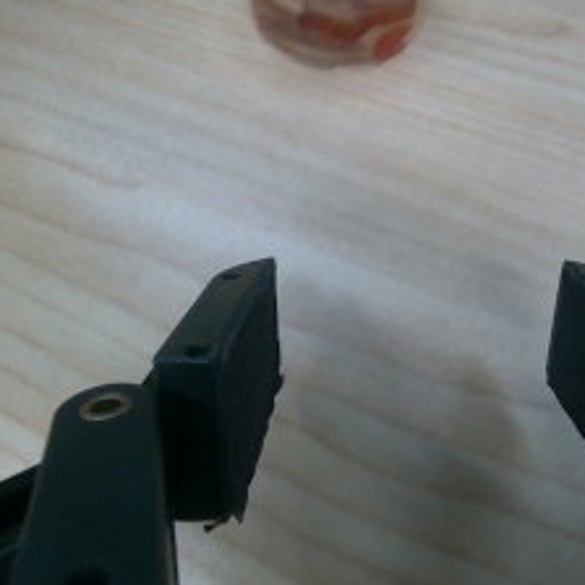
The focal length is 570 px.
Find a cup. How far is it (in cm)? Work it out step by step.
Location: (335, 11)
Opposite edges: (254, 15), (419, 15)
Size in the image = 419 - 254 = 165 px
True size: about 4.5 cm
Distance from the camera = focal length * true size / size in the image = 570 * 4.5 / 165 = 15.5 cm
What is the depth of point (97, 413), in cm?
6.5
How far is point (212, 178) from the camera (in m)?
0.141
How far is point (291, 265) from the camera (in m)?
0.132
